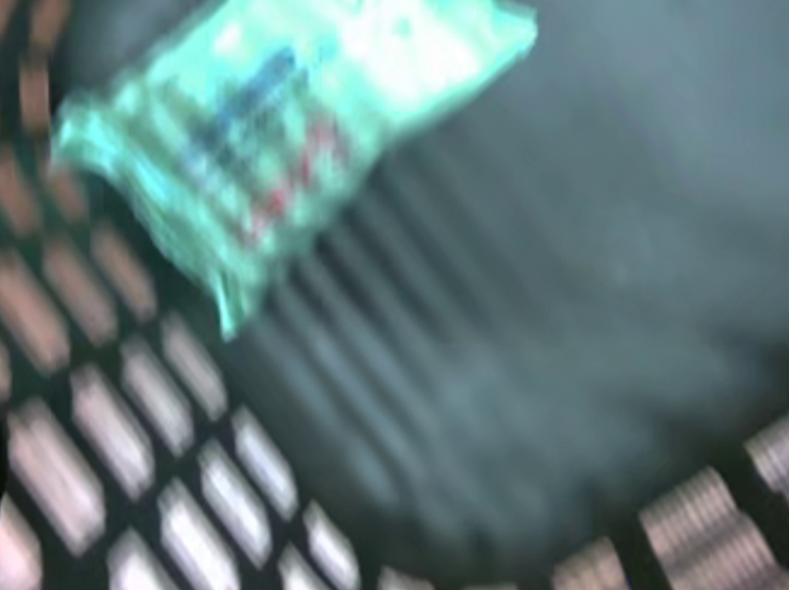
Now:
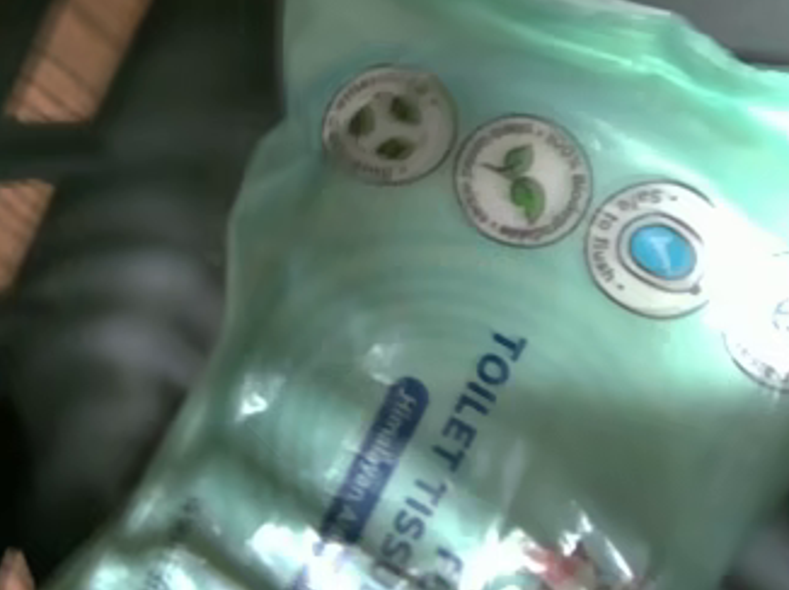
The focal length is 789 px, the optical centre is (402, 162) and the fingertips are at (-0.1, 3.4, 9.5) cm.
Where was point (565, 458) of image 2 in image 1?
[349, 91]
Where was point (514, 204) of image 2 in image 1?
out of view
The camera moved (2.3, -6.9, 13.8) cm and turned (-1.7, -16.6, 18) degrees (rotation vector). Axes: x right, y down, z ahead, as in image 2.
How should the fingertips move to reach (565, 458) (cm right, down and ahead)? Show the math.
Match in image 1: (349, 91)
Lens distortion: small
Corrected for the turn = (349, 91) rotated by (1.7, 16.6, -18) degrees = (553, 50)
Disparity in y = 50 - 458 = -408 px
Pixels from centre = 50 - 162 = -112 px
Depth = (focal length * move down - pixels from centre * move ahead) / disparity = (789 * (-6.9) - (-112) * 13.8) / (-408) = (-5444.1 - (-1545.6)) / (-408) = -3898.5 / (-408) = 9.6 cm
Right of the camera = (x - centre x) * depth / focal length = (565 - 402) * 9.6 / 789 = 2.0 cm
Down from the camera = (y - centre y) * depth / focal length = (458 - 162) * 9.6 / 789 = 3.6 cm
From the fingertips = (right, down, depth) - fingertips = (2.0, 3.6, 9.6) - (-0.1, 3.4, 9.5) = (2.1, 0.2, 0.1) cm
Would the fingertips close on that exact spot? maybe
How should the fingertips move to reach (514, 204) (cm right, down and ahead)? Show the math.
Match in image 1: out of view, so can't triangulate
Depth by eye: about 8.7 cm
Right of the camera = (x - centre x) * depth / focal length = (514 - 402) * 8.7 / 789 = 1.2 cm
Down from the camera = (y - centre y) * depth / focal length = (204 - 162) * 8.7 / 789 = 0.5 cm
From the fingertips = (right, down, depth) - fingertips = (1.2, 0.5, 8.7) - (-0.1, 3.4, 9.5) = (1.3, -2.9, -0.8) cm
Would the fingertips close on that exact spot? no
